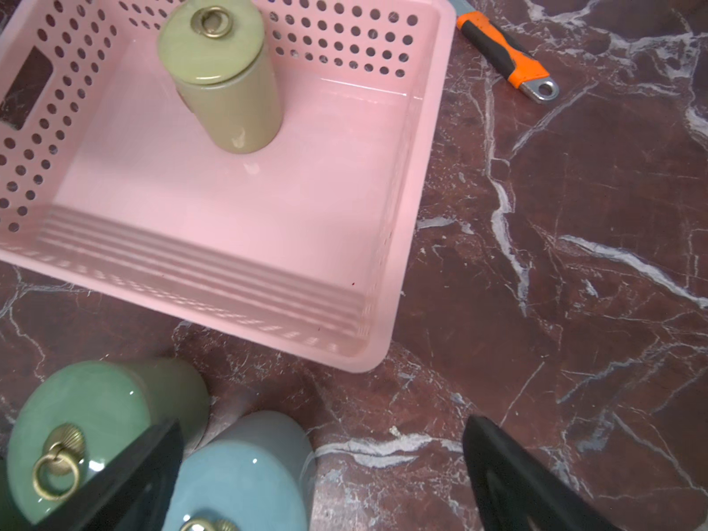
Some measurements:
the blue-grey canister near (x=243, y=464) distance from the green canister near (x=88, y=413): 88 mm
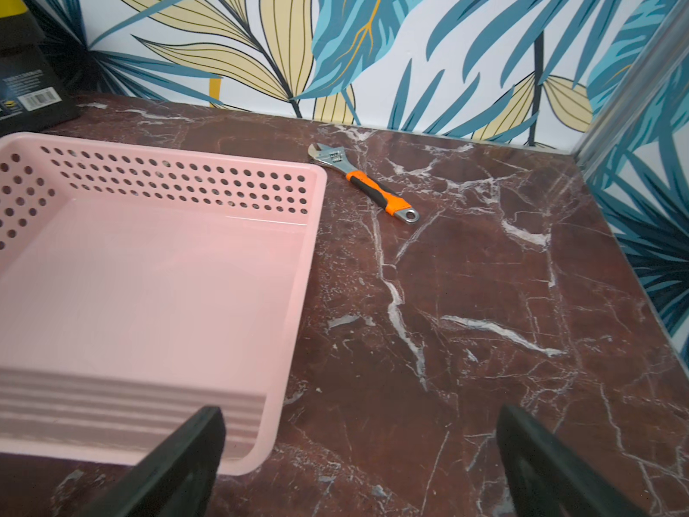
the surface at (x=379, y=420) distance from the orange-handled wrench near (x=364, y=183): 276 mm
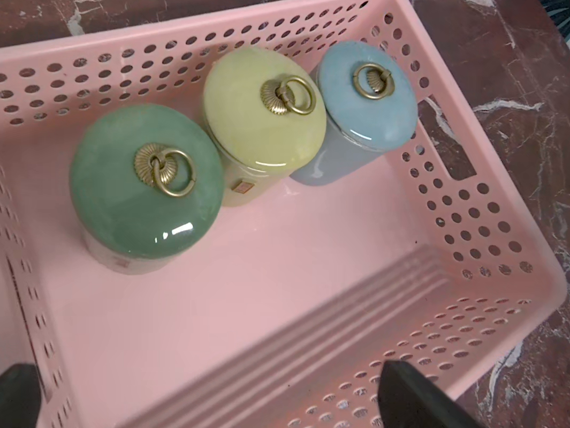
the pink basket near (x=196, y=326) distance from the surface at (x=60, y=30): 241 mm
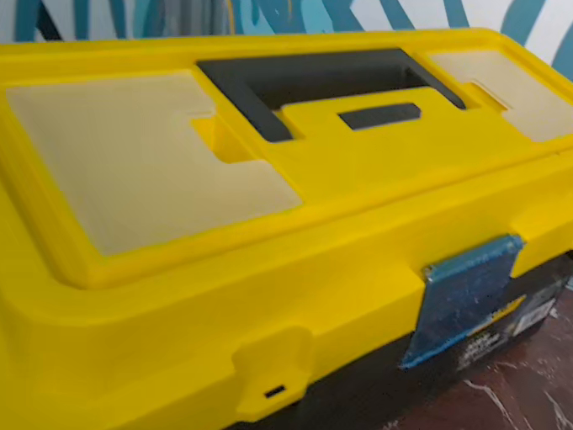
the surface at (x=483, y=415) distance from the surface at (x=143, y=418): 266 mm
